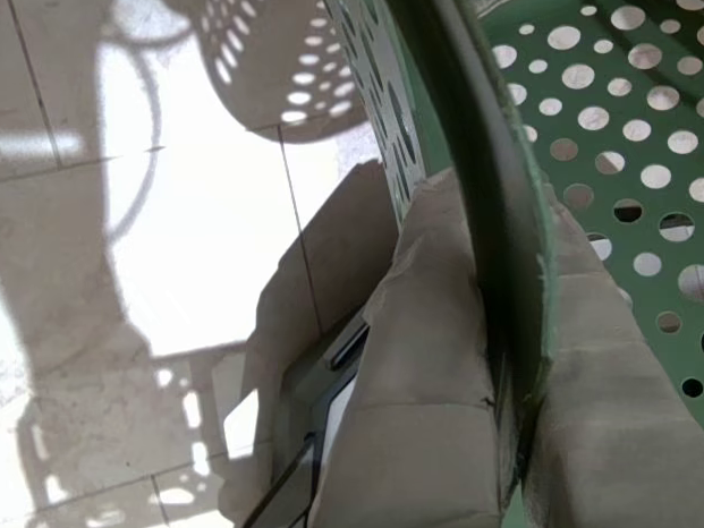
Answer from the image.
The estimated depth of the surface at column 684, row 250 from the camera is 27 cm.
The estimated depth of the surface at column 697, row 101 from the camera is 30 cm.
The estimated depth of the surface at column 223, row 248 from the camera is 74 cm.
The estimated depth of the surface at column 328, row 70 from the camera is 72 cm.
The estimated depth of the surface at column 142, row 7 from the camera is 67 cm.
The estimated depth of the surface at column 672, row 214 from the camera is 28 cm.
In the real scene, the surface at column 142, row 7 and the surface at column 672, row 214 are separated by 55 cm, point to point.
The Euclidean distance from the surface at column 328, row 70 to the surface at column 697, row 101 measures 47 cm.
